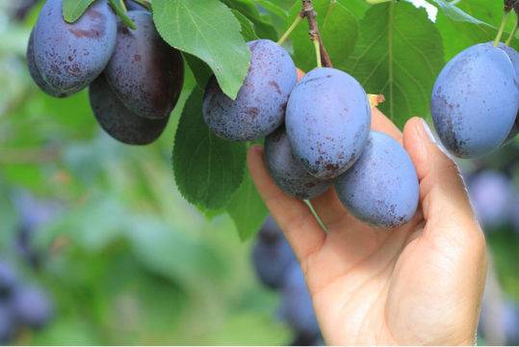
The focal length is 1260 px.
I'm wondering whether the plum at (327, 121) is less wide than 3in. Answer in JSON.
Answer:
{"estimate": true}
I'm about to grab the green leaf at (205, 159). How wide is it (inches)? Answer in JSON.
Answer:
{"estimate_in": 1.5}
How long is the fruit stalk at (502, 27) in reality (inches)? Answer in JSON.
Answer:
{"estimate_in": 0.7}
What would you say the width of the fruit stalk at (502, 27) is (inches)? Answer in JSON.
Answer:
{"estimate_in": 0.1}
